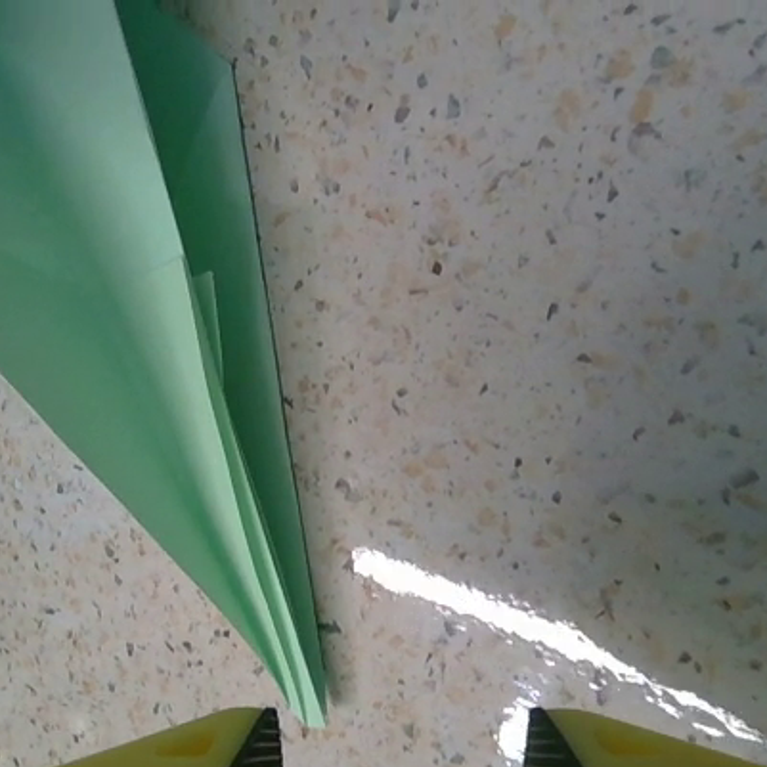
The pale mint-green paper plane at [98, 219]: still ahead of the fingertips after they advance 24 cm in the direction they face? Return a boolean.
False
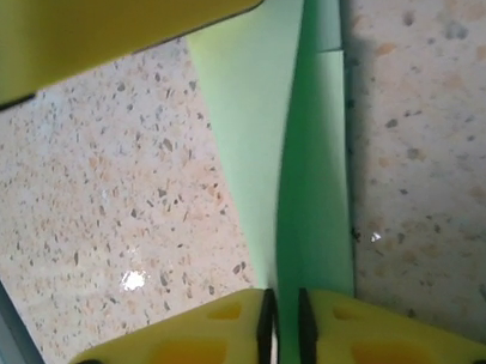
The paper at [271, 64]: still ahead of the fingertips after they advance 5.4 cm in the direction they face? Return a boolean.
False
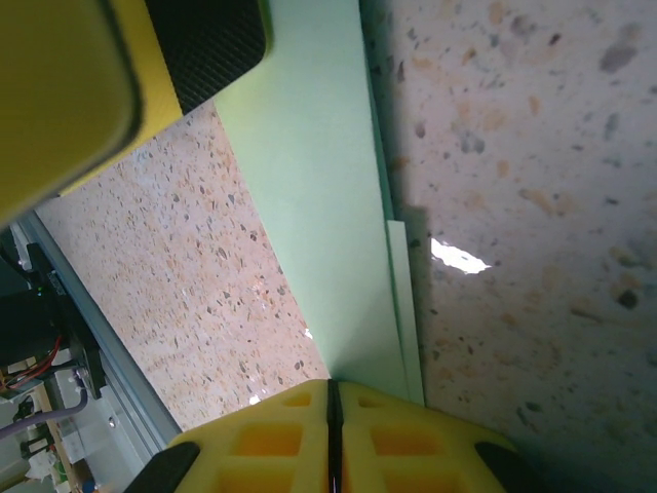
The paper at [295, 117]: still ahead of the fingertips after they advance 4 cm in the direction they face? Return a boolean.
False
